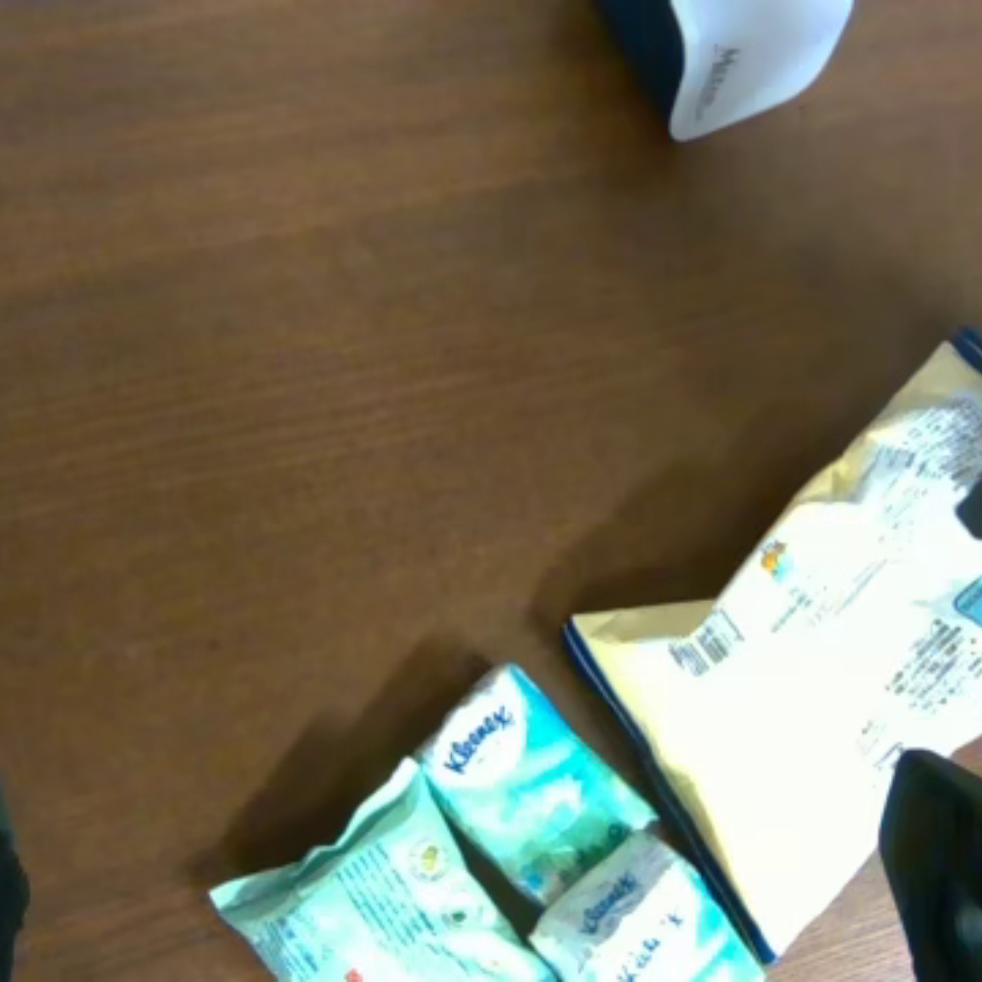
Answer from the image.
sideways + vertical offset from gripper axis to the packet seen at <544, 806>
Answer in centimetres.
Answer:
The gripper should go 3.1 cm right and 15.6 cm down.
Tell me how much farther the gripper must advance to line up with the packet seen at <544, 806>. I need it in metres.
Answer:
0.153 m along the approach axis.
